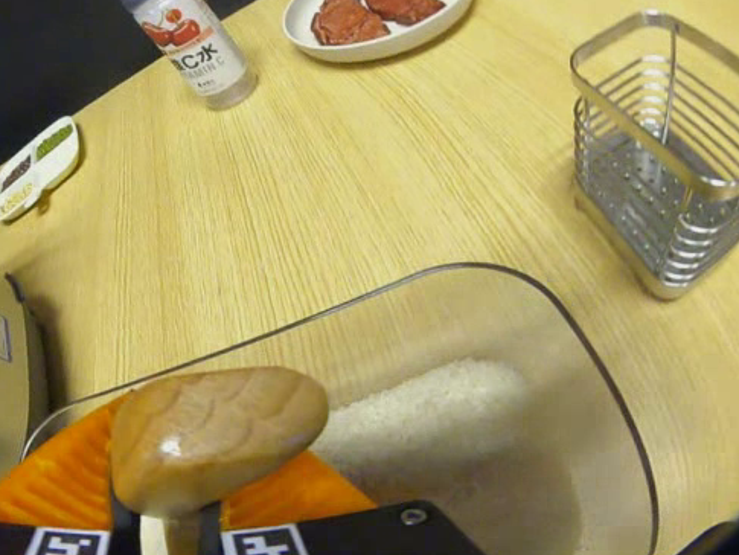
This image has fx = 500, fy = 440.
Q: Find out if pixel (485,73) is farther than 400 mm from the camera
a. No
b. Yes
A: a. No
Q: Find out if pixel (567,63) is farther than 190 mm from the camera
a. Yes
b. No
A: a. Yes
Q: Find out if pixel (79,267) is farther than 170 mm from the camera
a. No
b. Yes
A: b. Yes
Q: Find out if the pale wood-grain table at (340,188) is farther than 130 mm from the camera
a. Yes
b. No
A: a. Yes
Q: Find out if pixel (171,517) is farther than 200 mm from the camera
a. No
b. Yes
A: a. No
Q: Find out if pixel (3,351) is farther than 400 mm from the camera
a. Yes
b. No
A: b. No
